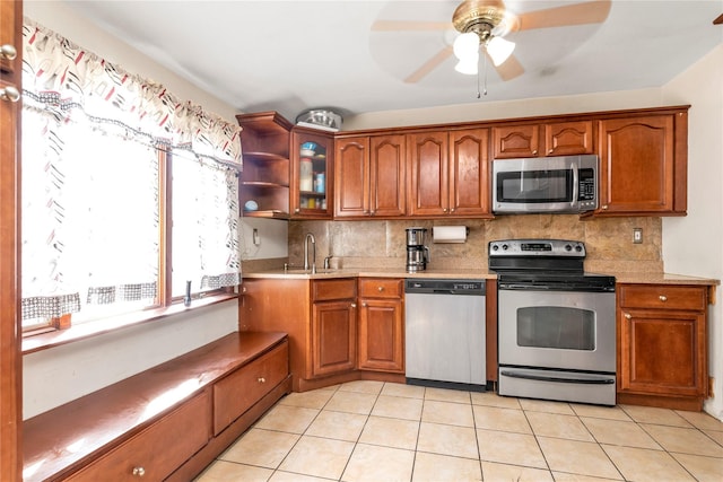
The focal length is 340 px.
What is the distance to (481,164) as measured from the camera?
9.23ft

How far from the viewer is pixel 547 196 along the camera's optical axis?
2688 millimetres

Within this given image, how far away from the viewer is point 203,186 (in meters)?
2.37

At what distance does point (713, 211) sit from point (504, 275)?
1.35 meters

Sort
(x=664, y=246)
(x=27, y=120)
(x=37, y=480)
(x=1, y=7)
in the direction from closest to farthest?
(x=1, y=7) → (x=37, y=480) → (x=27, y=120) → (x=664, y=246)

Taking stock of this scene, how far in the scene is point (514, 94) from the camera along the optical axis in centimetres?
285

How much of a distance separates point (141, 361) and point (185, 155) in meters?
1.28

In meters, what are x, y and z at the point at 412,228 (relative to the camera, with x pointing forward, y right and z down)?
(3.01, 0.46, -0.11)

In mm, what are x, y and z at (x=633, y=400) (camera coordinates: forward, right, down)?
(2402, 1926, 1129)

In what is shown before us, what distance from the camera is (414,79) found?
2.54 meters

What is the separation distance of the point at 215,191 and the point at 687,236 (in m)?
3.48

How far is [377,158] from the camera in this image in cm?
301

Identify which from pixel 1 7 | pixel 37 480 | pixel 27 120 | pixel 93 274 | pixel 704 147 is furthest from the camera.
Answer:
pixel 704 147

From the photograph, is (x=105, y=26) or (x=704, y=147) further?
(x=704, y=147)

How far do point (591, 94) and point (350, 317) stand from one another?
9.08 feet

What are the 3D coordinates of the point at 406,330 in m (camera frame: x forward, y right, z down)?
(2.75, 0.36, 0.72)

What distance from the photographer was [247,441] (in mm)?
1953

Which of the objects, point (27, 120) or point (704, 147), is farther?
point (704, 147)

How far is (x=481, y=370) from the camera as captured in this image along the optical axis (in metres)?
2.58

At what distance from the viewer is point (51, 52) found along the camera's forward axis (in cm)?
139

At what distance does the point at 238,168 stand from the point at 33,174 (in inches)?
54.7

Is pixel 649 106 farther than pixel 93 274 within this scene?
Yes

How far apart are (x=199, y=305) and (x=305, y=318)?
78cm
